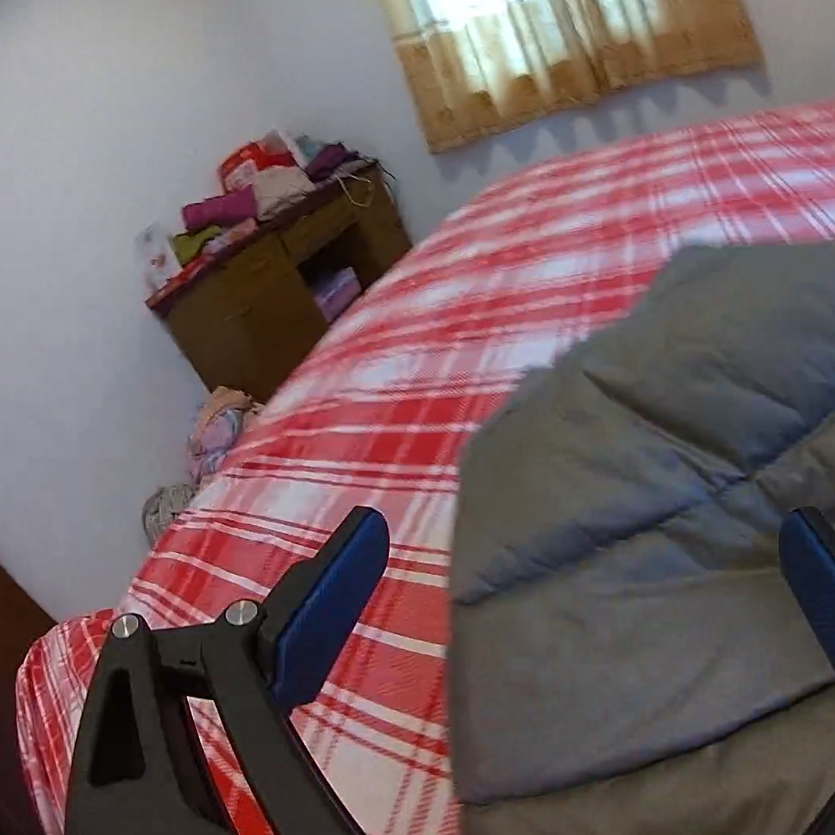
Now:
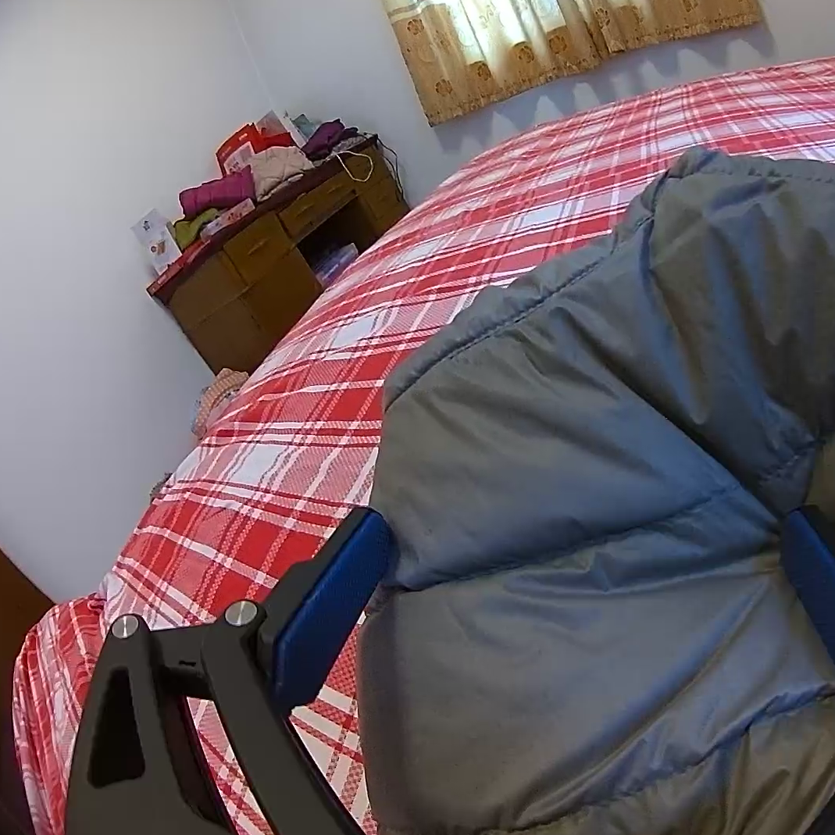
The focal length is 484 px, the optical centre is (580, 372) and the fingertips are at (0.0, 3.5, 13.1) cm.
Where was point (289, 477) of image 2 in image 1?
[330, 516]
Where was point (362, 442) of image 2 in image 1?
[406, 486]
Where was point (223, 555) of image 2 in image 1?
[264, 588]
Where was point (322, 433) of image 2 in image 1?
[360, 475]
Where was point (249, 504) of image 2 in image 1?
[289, 539]
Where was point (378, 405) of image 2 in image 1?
[423, 453]
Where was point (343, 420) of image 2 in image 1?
[381, 463]
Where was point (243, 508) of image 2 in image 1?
[282, 543]
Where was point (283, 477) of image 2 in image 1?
[324, 515]
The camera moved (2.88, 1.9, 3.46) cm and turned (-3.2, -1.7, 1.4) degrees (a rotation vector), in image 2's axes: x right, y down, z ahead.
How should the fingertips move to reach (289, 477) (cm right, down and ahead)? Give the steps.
Match in image 1: (330, 516)
Lens distortion: too large to triangulate
Estimated depth ≈ 27.2 cm
Right of the camera ≈ -19.3 cm
Down from the camera ≈ 7.0 cm
Offset = (right, down, depth) − fingertips = (-19.3, 7.0, 27.2) − (0.0, 3.5, 13.1) = (-19.3, 3.5, 14.1) cm
Between the fingers? no
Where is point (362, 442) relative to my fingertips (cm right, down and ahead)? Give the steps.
Match in image 1: (406, 486)
Lens distortion: too large to triangulate
Estimated depth ≈ 27.5 cm
Right of the camera ≈ -13.5 cm
Down from the camera ≈ 4.4 cm
Offset = (right, down, depth) − fingertips = (-13.5, 4.4, 27.5) − (0.0, 3.5, 13.1) = (-13.5, 0.9, 14.4) cm
Between the fingers? no
